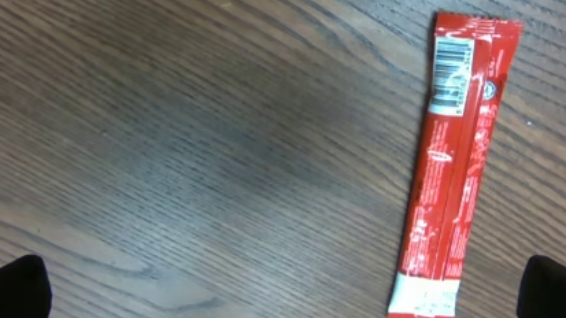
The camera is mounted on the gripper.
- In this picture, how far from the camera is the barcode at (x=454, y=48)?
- 0.187 m
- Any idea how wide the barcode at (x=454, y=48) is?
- 0.015 m
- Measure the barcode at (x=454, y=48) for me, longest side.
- 0.032 m
